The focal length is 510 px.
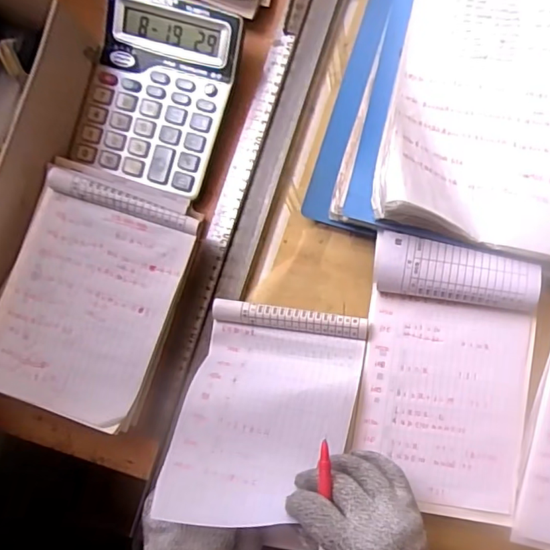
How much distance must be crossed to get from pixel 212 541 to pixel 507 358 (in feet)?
0.912

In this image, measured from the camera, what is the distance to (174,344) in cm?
48.7

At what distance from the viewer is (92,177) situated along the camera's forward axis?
515mm

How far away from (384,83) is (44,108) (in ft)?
0.997

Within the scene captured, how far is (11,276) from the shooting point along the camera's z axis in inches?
19.38

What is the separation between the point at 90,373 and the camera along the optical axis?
0.458 m

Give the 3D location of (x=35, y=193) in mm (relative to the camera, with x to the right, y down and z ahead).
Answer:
(-206, -66, 518)

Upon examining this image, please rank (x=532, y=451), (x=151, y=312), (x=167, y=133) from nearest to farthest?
(x=532, y=451)
(x=151, y=312)
(x=167, y=133)

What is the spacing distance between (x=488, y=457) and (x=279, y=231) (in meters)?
0.275

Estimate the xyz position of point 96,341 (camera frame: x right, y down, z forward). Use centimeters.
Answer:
(-14.8, 6.1, 46.3)

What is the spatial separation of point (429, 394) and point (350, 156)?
0.221 metres

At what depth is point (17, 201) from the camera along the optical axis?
49.8 centimetres

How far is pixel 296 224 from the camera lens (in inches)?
19.04

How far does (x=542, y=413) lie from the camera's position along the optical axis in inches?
14.71

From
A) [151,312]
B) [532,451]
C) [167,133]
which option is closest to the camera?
[532,451]

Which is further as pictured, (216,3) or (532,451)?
(216,3)

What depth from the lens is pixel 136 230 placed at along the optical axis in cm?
48.5

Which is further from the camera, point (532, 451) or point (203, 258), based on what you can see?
point (203, 258)

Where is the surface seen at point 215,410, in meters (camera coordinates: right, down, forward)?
(-0.046, 0.110, 0.406)

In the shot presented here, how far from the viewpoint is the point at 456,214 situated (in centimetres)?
40.9

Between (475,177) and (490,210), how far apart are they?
3.2 cm

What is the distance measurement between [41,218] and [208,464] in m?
0.269

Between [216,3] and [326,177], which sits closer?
[326,177]
